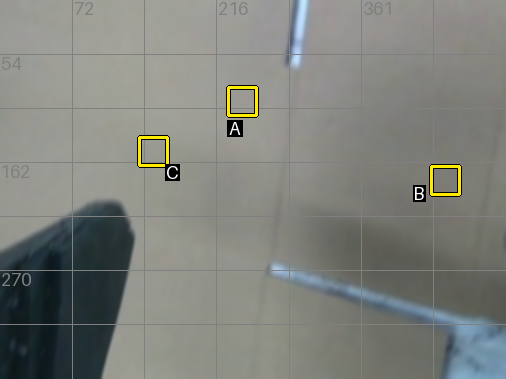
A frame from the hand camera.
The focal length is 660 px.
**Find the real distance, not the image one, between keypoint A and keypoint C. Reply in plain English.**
Best guess: 3.8 cm.

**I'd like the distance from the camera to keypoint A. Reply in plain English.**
That's 20.2 cm.

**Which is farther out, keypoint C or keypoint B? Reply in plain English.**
Keypoint C is further away.

